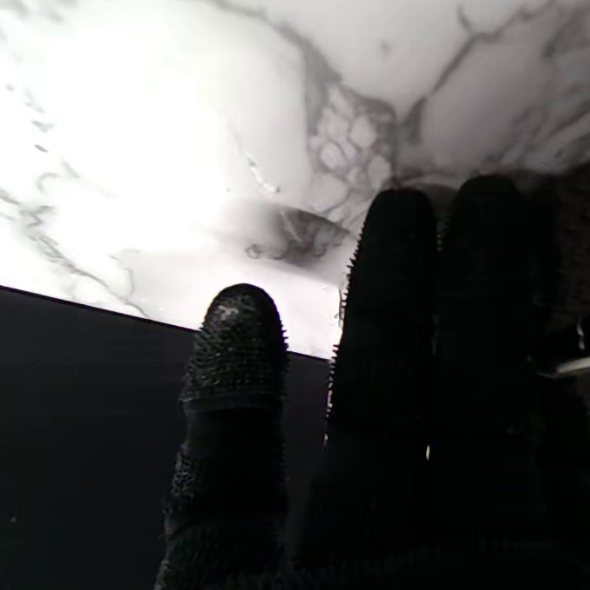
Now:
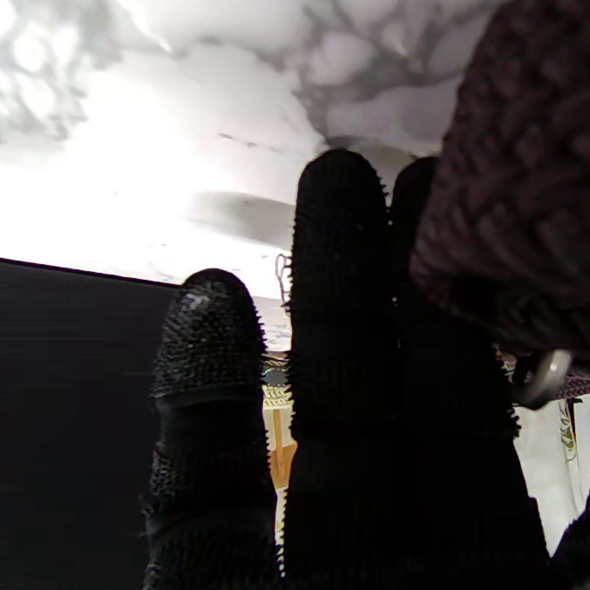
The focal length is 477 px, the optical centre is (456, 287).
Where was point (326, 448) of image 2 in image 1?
on the gripper
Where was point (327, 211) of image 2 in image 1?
moved
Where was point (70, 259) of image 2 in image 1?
hidden
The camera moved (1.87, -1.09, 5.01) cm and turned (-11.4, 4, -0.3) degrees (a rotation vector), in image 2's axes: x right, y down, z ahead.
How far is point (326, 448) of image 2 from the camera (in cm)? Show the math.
In image 1: it moves with the camera, so can't triangulate
Estimated depth ~ 6.8 cm
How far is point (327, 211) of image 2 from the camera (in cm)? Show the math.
In image 1: it moved, so can't triangulate
Estimated depth ~ 7.6 cm
